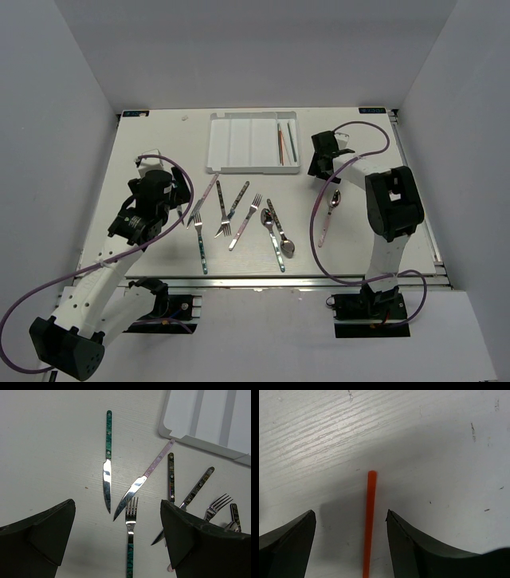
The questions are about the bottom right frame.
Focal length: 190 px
Should the end effector go left or right so it's aligned with the red chopstick at 368,534? -> right
